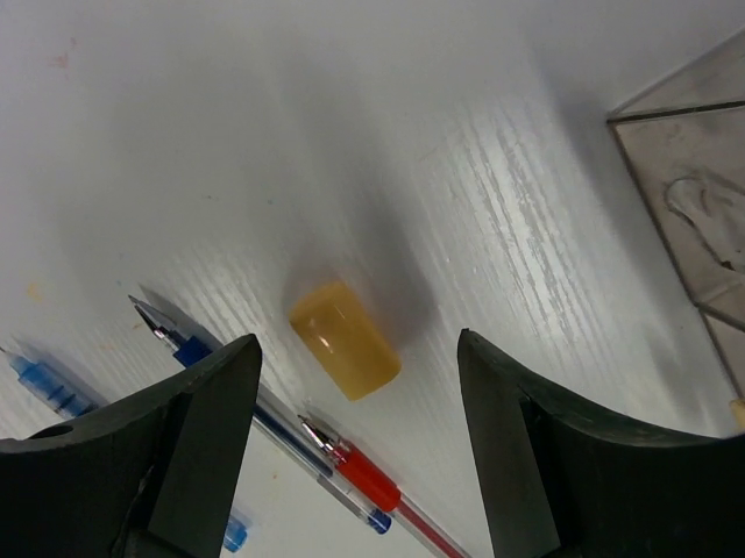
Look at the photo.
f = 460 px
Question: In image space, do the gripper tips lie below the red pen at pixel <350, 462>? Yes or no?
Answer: No.

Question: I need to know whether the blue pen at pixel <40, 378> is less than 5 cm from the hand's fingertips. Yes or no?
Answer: no

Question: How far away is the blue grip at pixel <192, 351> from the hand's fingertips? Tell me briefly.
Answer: 6.4 cm.

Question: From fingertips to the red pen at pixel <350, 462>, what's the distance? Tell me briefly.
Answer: approx 6.1 cm

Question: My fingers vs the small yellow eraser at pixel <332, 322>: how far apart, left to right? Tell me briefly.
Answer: Approximately 0.9 cm to the left.

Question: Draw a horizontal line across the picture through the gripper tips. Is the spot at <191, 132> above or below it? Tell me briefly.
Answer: In the picture, the spot at <191, 132> is above the gripper tips.

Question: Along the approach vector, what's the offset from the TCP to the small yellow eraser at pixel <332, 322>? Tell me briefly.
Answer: Around 0.8 cm forward.

